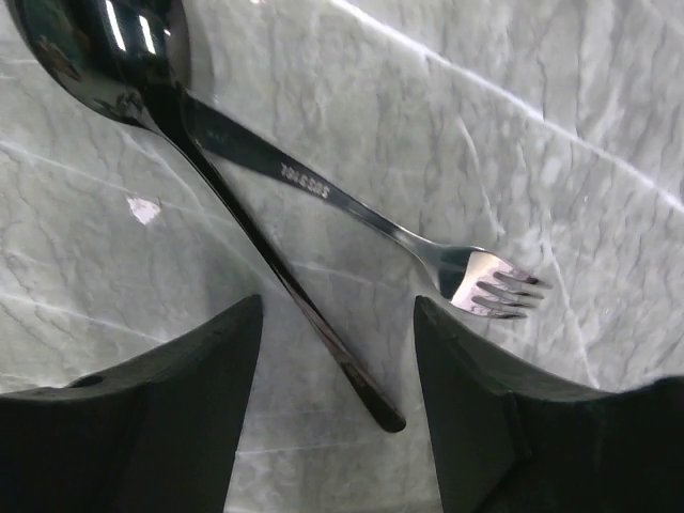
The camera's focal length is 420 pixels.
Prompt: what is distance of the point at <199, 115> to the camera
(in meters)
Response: 0.119 meters

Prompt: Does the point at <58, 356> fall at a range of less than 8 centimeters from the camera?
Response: no

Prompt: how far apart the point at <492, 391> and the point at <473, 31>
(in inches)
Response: 4.0 inches

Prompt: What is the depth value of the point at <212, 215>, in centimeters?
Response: 13.4 centimeters

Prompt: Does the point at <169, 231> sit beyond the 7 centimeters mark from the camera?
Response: yes

